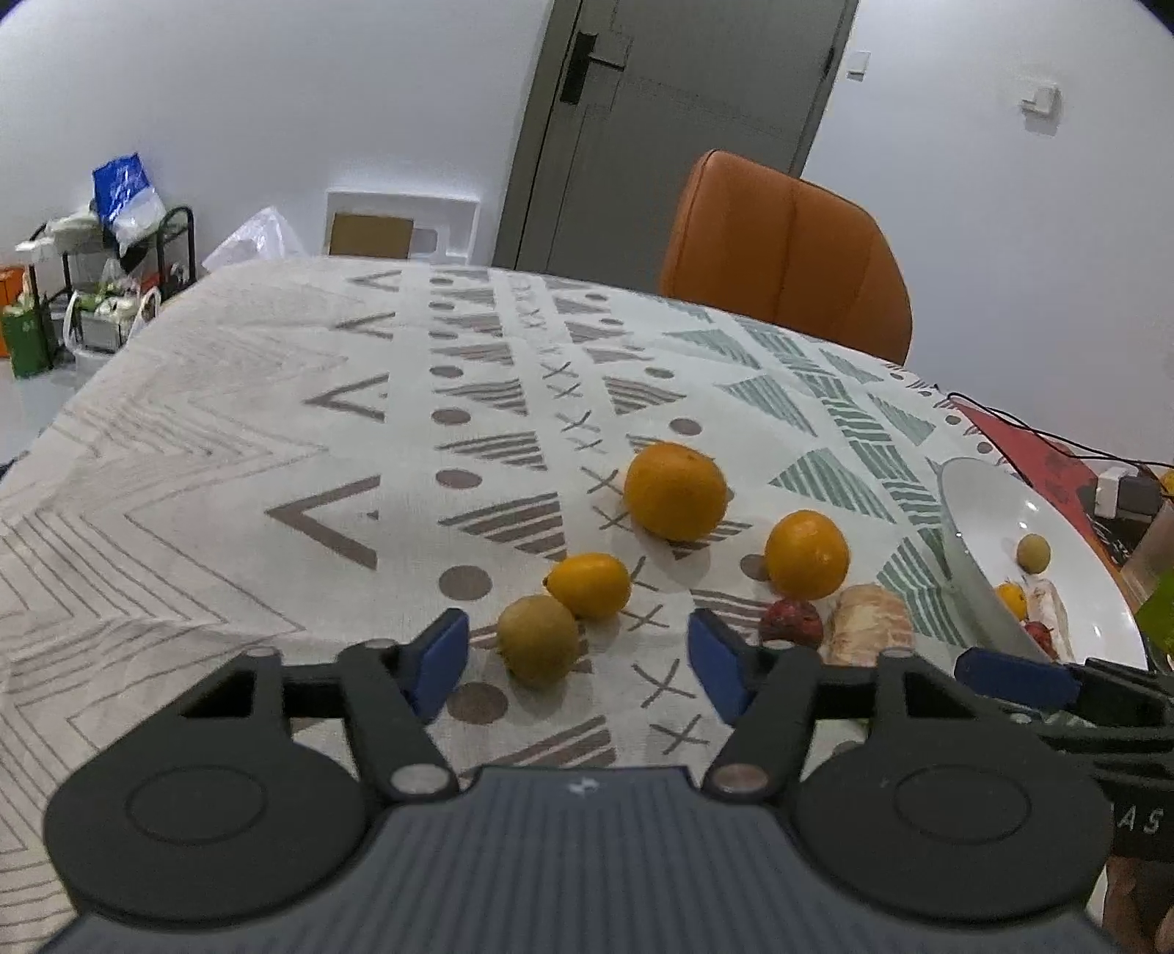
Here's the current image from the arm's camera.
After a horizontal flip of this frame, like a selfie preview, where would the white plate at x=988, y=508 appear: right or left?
Left.
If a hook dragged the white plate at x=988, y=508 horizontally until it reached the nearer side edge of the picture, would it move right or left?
Right.
